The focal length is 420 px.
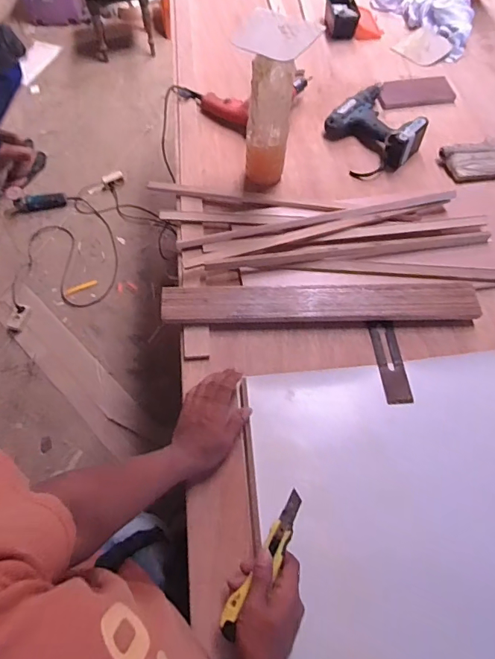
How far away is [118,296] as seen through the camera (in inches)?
69.20

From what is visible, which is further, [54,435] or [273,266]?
[54,435]

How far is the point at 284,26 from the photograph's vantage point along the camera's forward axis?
662 mm

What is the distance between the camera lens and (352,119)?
961 millimetres

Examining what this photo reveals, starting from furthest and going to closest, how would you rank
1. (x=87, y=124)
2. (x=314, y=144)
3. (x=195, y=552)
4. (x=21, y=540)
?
(x=87, y=124), (x=314, y=144), (x=195, y=552), (x=21, y=540)

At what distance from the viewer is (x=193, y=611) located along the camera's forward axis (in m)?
0.606

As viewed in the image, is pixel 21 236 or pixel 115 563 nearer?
pixel 115 563

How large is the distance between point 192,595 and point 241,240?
0.597 metres

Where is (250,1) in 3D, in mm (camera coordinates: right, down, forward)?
(13, -1076, 1290)

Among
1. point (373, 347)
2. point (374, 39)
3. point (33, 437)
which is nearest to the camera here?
point (373, 347)

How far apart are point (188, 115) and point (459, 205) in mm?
671

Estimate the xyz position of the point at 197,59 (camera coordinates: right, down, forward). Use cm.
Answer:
(-13.9, -76.5, 111.6)

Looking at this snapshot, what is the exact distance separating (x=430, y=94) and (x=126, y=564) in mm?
1249

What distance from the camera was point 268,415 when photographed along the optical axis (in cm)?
69.7

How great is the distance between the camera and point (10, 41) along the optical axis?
1.573 m

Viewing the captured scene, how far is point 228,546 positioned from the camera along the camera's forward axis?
2.063ft

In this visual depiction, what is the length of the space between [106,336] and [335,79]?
123.0cm

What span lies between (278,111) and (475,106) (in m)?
0.635

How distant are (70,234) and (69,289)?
316 mm

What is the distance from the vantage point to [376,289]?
77.8 cm

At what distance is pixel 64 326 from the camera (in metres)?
1.689

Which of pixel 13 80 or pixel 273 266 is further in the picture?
pixel 13 80

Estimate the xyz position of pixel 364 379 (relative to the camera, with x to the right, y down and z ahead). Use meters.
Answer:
(0.200, 0.083, 0.744)
